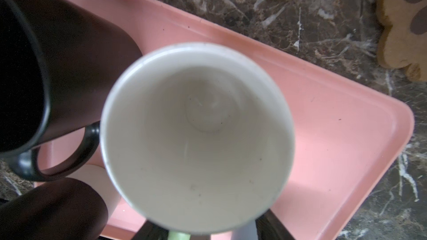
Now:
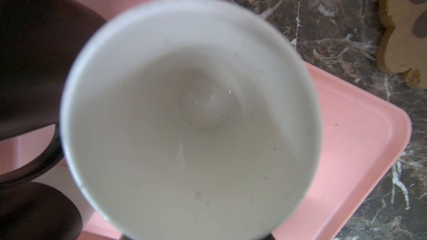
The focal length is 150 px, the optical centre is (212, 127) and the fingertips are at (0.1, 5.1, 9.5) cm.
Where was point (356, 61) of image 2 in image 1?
[356, 59]
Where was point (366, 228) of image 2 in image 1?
[375, 220]
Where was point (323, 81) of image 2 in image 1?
[325, 79]
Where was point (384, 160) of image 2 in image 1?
[388, 154]
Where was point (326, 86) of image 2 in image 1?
[328, 84]
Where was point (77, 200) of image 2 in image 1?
[104, 194]
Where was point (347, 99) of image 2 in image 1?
[349, 95]
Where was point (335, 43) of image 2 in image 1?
[336, 43]
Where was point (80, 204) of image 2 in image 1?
[106, 197]
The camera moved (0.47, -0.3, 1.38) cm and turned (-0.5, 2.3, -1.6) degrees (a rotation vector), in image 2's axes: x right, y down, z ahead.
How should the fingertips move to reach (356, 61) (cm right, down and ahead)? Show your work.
Same point in image 1: (356, 59)
Lens distortion: small
Without the rotation = (356, 59) rotated by (0.5, -2.3, 1.6) degrees = (347, 64)
Disparity in x = 347 − 356 = -9 px, too small to triangulate
Depth ≈ 14.1 cm
Right of the camera ≈ 13.5 cm
Down from the camera ≈ -5.7 cm
Offset = (right, down, depth) − fingertips = (13.5, -5.7, 14.1) − (0.1, 5.1, 9.5) = (13.4, -10.8, 4.6) cm
Between the fingers? no
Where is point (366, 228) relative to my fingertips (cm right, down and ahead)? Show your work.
Same point in image 1: (375, 220)
Lens distortion: small
Without the rotation = (375, 220) rotated by (0.5, -2.3, 1.6) degrees = (359, 219)
Disparity in y = 219 − 228 = -9 px, too small to triangulate
Depth ≈ 20.2 cm
Right of the camera ≈ 20.8 cm
Down from the camera ≈ 12.7 cm
Offset = (right, down, depth) − fingertips = (20.8, 12.7, 20.2) − (0.1, 5.1, 9.5) = (20.7, 7.6, 10.7) cm
Between the fingers? no
